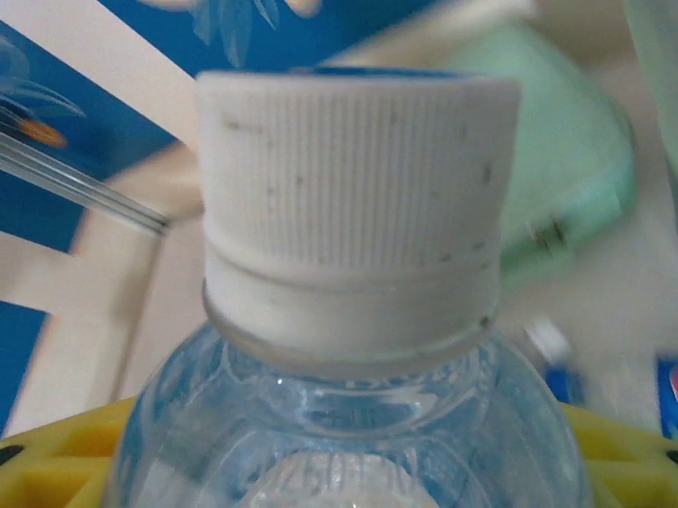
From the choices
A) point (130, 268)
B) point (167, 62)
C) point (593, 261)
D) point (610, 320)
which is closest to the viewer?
point (610, 320)

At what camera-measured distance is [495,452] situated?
63 millimetres

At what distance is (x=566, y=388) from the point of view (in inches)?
12.05

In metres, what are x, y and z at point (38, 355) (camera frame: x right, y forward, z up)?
(-0.495, 0.684, -0.168)

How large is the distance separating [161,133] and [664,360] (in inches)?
25.81

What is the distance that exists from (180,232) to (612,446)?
32.29 inches

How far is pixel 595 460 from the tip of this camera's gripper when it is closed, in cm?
5.0

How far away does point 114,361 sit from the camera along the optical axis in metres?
0.78

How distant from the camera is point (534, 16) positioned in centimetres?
40.6

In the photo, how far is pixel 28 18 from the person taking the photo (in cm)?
46.5

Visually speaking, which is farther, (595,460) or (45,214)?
(45,214)

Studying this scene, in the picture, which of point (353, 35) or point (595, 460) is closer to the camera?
point (595, 460)

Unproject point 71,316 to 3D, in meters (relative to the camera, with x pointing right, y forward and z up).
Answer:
(-0.473, 0.735, -0.112)

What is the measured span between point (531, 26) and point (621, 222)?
0.675 feet

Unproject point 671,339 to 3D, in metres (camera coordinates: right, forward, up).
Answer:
(0.251, 0.310, -0.064)

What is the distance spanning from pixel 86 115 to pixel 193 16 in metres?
0.28

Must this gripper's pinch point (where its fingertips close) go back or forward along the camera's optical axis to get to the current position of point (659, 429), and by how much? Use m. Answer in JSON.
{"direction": "forward", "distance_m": 0.169}

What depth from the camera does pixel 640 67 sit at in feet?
1.32

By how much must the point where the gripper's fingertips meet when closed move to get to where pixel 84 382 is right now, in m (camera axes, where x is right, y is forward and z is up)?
(-0.452, 0.641, -0.196)

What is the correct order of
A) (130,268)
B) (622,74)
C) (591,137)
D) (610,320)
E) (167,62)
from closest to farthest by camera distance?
(591,137) → (610,320) → (622,74) → (167,62) → (130,268)

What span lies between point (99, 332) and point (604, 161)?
2.692ft

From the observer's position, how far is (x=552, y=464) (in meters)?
0.06

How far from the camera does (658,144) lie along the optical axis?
364 millimetres

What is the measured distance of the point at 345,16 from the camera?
42.9 cm

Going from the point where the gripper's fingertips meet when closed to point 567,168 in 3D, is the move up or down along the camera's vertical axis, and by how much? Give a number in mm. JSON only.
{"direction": "up", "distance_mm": 98}

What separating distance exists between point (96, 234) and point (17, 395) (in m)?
0.30

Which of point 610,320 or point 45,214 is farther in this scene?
point 45,214
